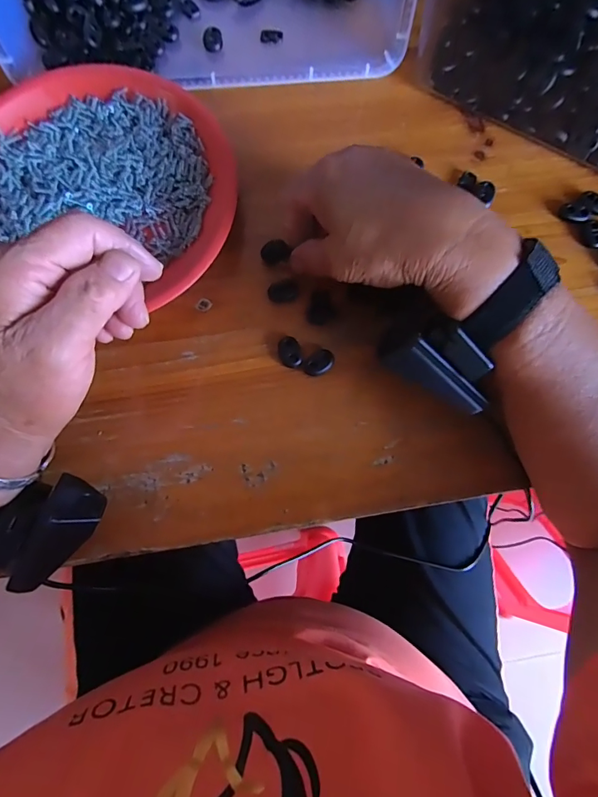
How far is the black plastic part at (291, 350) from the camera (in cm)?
29.8
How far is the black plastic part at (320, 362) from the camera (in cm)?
29.7
